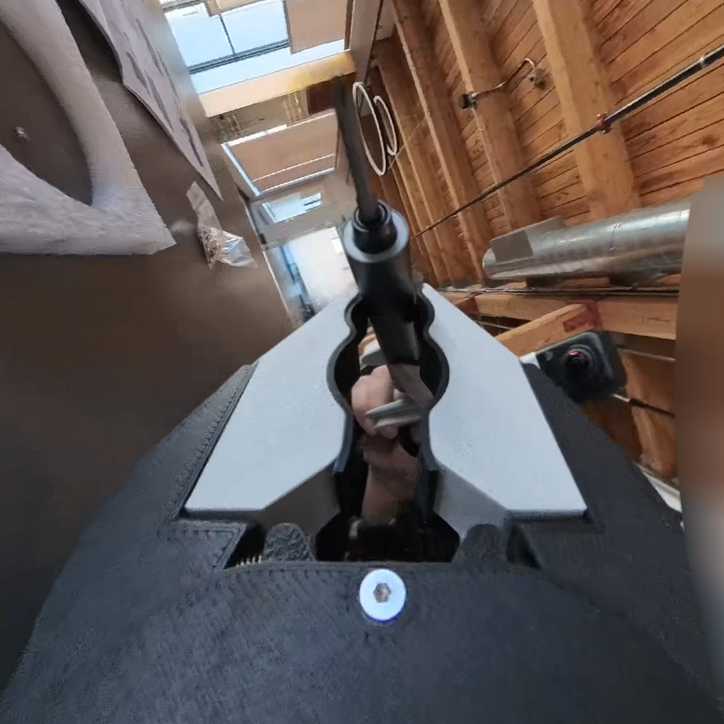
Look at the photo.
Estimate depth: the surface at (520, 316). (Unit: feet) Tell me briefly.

Depth: 12.3 feet.

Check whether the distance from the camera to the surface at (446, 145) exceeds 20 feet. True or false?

false

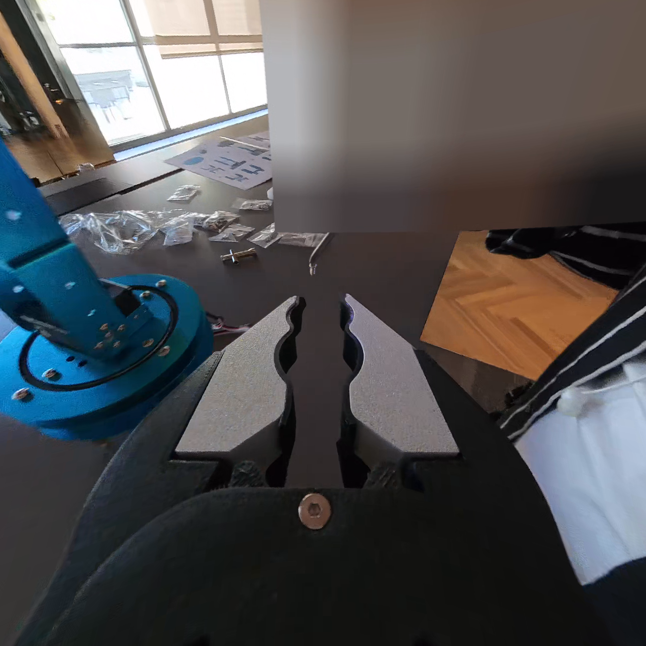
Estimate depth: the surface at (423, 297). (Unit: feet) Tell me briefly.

Depth: 1.0 feet.

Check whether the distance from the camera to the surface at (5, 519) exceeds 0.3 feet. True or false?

true

